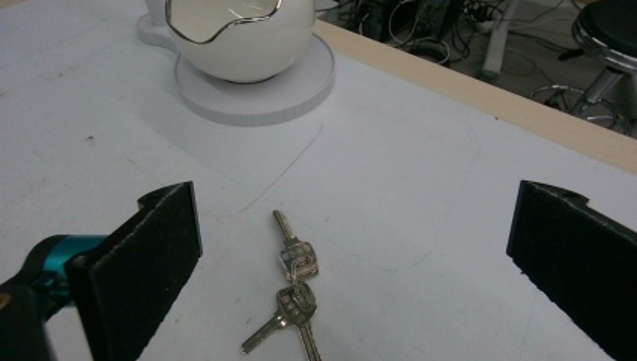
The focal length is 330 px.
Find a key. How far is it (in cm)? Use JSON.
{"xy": [298, 257], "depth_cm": 22.1}
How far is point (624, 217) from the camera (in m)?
0.254
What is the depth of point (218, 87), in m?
0.317
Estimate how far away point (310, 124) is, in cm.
30.8
